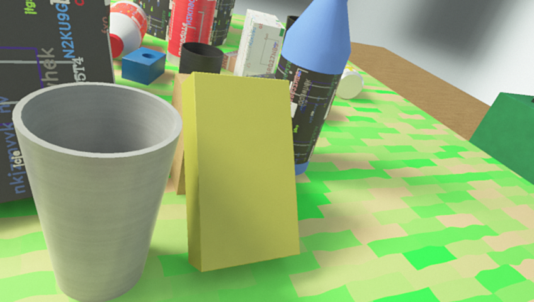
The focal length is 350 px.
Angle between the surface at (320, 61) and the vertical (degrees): 0
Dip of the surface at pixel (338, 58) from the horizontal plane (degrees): 90
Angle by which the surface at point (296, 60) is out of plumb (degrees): 0
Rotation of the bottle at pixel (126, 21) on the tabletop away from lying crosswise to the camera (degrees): 81
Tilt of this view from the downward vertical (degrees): 60
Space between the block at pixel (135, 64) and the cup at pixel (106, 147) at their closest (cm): 26.8
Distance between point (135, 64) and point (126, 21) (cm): 7.8
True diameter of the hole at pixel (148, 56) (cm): 1.8
